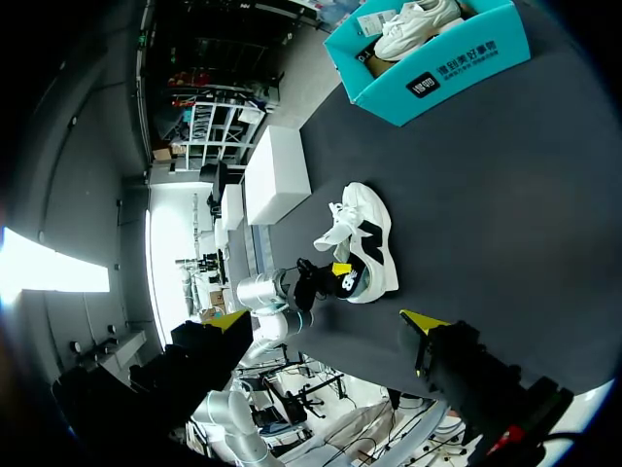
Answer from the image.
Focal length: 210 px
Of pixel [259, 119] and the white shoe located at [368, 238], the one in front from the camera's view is the white shoe located at [368, 238].
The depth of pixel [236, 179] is 3.8 metres.
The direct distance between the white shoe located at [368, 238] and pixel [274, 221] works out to 0.6 metres.
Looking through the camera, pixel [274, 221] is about 1.0 metres away.
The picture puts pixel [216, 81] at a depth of 2.3 metres.
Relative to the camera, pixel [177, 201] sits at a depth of 3.9 metres.
